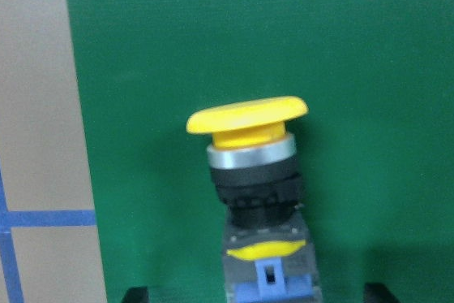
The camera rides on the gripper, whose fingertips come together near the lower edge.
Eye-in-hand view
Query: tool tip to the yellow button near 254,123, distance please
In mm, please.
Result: 80 mm.
